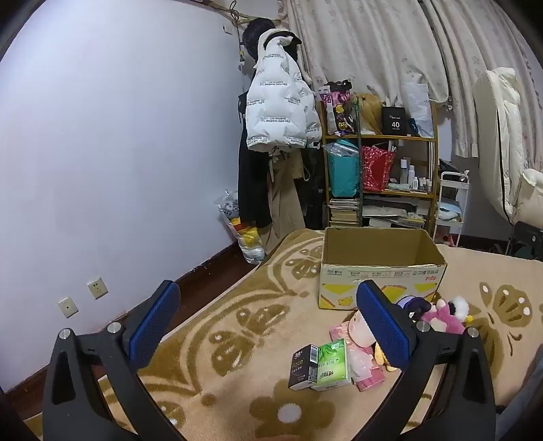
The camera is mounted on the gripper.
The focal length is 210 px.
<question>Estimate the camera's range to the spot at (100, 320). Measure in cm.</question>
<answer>70.8 cm</answer>
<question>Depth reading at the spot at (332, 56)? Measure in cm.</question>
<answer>103.3 cm</answer>
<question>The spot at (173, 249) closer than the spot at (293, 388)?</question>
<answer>Nope</answer>
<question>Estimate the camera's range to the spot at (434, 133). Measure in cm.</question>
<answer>79.3 cm</answer>
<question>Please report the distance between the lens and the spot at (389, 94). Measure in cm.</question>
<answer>93.2 cm</answer>
